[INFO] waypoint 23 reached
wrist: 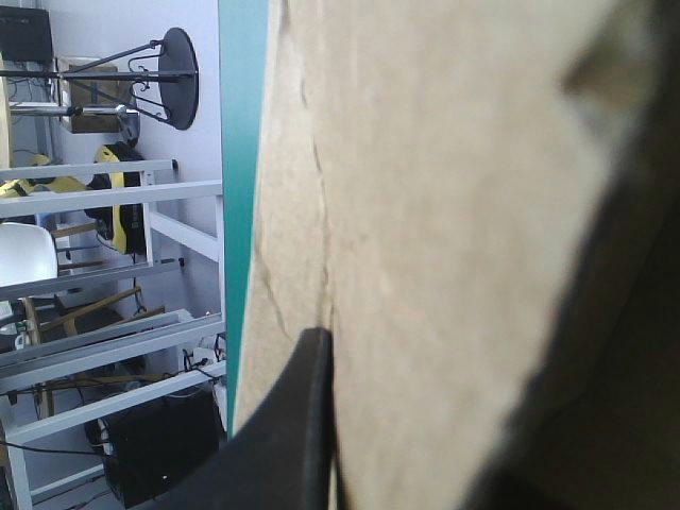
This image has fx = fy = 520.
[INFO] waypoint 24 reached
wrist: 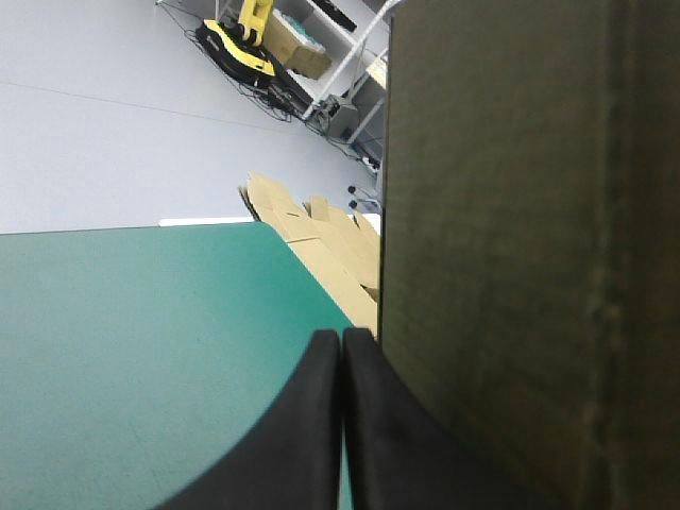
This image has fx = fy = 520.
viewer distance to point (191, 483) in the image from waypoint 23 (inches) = 2.5
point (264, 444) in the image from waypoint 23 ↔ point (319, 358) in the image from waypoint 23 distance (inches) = 1.1
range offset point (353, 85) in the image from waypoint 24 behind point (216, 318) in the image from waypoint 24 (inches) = 112.5
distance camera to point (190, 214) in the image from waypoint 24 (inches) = 77.3
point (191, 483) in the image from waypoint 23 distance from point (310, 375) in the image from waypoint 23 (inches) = 1.3
